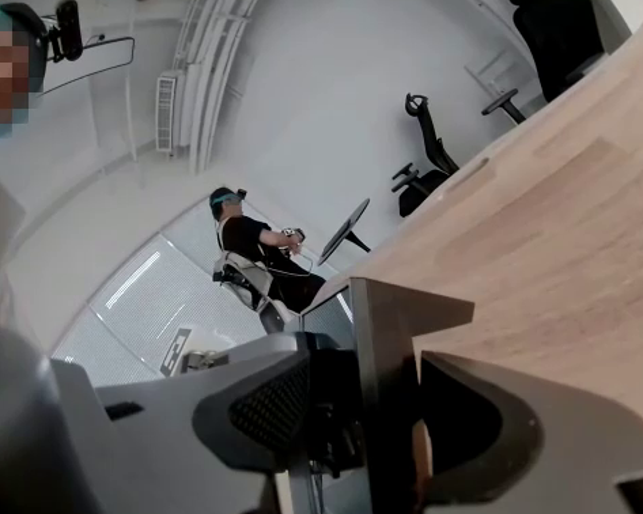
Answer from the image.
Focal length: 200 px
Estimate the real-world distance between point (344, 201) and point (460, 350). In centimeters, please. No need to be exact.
~223 cm

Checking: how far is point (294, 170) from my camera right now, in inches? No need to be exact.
I'd say 90 in.

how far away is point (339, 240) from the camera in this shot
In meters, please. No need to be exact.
Close to 1.64 m.

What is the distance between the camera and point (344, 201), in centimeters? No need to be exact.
It's 225 cm away.

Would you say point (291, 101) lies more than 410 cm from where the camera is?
Nope

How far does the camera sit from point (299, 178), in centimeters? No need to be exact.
That's 233 cm.

